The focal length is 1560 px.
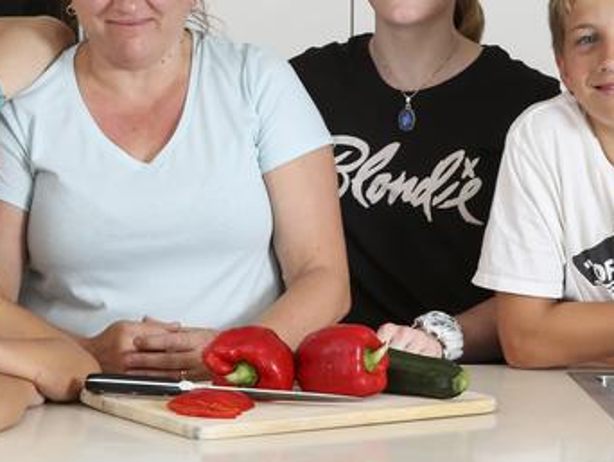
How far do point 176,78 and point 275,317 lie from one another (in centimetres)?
34

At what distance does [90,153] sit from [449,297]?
23.6 inches

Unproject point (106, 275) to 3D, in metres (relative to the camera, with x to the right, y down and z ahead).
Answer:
(-0.25, 0.06, 1.93)

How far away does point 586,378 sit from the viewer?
183 cm

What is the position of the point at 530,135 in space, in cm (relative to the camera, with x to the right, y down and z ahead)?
(28, -12, 195)

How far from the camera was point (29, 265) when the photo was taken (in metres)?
2.00

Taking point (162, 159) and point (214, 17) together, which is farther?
point (214, 17)

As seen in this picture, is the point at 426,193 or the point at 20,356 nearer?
the point at 20,356

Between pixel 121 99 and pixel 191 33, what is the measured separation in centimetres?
16

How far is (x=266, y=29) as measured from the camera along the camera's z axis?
3152 mm

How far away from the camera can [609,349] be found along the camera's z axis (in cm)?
186

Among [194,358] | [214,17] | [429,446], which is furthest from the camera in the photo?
[214,17]

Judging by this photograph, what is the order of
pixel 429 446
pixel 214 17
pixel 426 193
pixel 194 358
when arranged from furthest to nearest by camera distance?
pixel 214 17 → pixel 426 193 → pixel 194 358 → pixel 429 446

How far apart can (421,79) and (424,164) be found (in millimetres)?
131

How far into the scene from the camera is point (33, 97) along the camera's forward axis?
1.95 m

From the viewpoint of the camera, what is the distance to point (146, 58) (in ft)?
6.28

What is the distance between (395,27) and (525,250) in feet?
1.64

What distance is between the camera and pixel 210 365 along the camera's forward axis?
160 centimetres

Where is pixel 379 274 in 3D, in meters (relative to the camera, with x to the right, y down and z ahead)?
(0.10, 0.06, 2.26)

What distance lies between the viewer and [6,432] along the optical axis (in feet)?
4.88

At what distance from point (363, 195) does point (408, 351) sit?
1.68 feet

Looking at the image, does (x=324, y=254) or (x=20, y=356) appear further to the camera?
(x=324, y=254)

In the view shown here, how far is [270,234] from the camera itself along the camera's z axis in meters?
2.00
